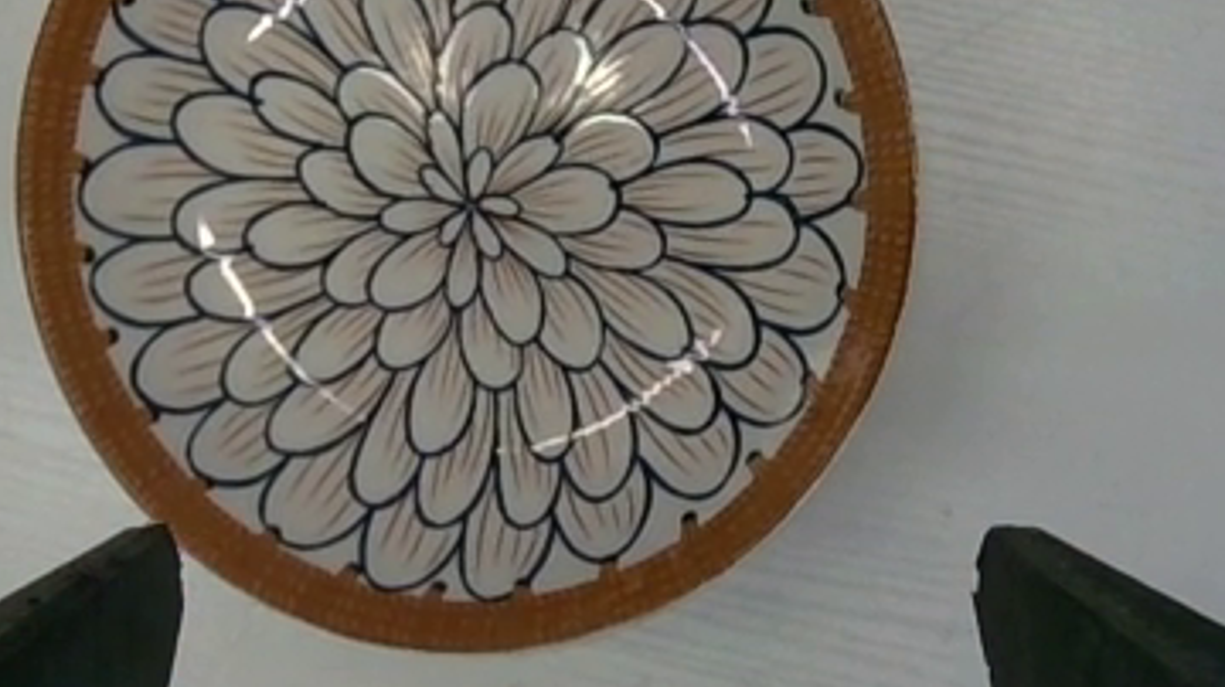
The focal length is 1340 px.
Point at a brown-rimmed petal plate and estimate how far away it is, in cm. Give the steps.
Location: (467, 181)
Edge pixels: (24, 273), (902, 98)
Size in the image = √((902 - 24)² + (273 - 98)²) = 895 px
Real size ≈ 19.9 cm
Distance from the camera = focal length · real size / size in the image = 1340 · 19.9 / 895 = 29.8 cm
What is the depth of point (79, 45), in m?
0.302
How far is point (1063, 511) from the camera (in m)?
0.317
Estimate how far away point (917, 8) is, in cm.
31.0
